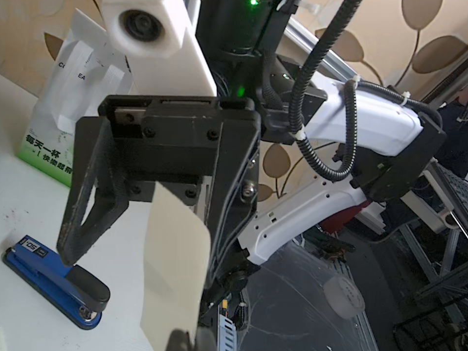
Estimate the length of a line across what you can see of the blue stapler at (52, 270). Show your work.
Physical span ≈ 14.4 cm
Endpoints: (18, 241), (101, 313)
Apparent span = √((101 − 18)² + (313 − 241)²) = 110 px
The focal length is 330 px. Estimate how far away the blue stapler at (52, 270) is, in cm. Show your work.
Depth = focal length × physical span ÷ apparent span = 330 × 14.4 ÷ 110 = 43.2 cm
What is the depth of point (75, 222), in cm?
16.5
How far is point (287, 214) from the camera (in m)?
0.517
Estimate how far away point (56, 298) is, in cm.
44.7
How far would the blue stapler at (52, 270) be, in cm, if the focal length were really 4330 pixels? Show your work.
Depth = focal length × physical span ÷ apparent span = 4330 × 14.4 ÷ 110 = 566.8 cm
